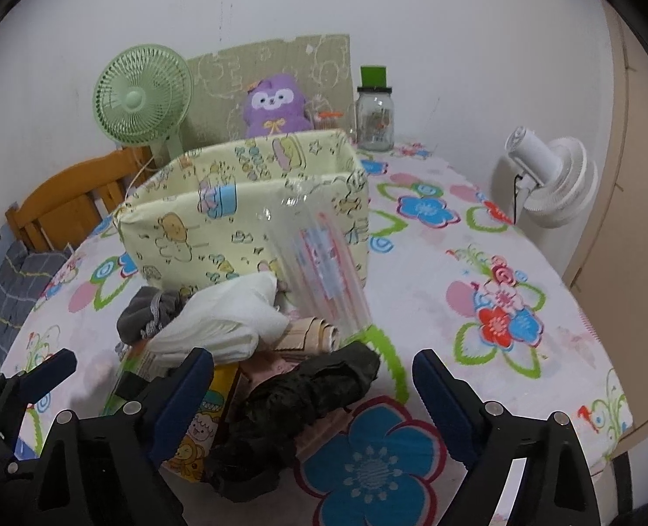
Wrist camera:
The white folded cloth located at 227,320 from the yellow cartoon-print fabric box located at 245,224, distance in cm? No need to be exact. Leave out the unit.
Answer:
8
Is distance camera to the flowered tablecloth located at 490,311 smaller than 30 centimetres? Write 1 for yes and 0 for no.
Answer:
1
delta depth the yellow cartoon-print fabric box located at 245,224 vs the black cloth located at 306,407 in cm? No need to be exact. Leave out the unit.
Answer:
7
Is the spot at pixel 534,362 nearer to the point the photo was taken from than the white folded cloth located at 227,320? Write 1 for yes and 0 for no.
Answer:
0
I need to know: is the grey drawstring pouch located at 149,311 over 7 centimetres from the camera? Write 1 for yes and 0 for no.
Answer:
1
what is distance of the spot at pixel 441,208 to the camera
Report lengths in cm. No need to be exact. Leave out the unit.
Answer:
32
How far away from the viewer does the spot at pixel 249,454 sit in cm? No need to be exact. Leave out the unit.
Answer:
8
